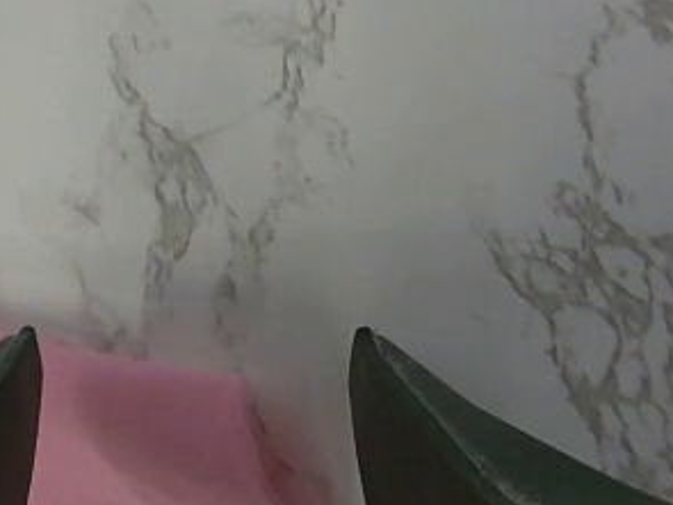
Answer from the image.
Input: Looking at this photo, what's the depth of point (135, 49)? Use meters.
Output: 0.176
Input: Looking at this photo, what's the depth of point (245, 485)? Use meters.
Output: 0.161
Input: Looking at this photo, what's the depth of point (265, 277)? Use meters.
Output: 0.164
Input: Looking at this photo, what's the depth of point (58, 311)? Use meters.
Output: 0.177
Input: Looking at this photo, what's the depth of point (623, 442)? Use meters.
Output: 0.144
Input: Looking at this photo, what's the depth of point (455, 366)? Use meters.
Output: 0.152
